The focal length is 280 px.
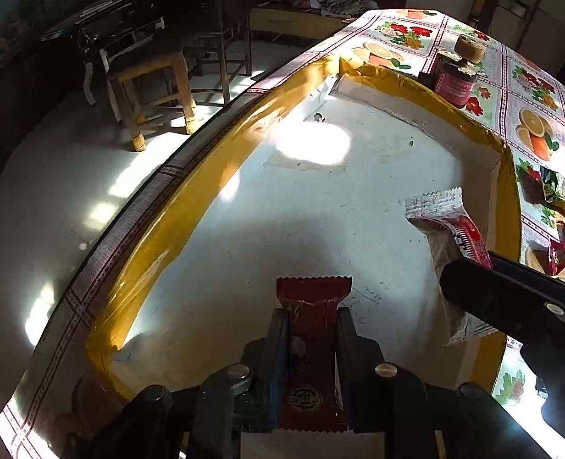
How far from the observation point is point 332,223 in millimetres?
183

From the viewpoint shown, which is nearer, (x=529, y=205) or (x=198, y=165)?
(x=198, y=165)

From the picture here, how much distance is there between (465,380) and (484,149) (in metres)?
0.204

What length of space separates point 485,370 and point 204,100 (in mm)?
1748

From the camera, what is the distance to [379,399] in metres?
0.067

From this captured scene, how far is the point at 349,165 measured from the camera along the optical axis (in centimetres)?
20.8

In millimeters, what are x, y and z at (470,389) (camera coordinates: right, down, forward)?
(52, 45, 57)

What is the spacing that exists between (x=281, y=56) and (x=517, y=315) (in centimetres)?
212.7

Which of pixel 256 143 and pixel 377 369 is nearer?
pixel 377 369

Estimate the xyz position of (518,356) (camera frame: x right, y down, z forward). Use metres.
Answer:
(0.164, 0.089, 0.131)

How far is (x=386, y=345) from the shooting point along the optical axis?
0.143 metres

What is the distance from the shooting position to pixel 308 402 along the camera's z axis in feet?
0.327

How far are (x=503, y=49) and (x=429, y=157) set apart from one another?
39.3cm

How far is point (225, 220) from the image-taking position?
0.179 m

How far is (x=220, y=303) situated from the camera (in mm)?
155

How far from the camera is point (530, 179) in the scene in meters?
0.217

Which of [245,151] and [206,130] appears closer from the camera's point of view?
[245,151]
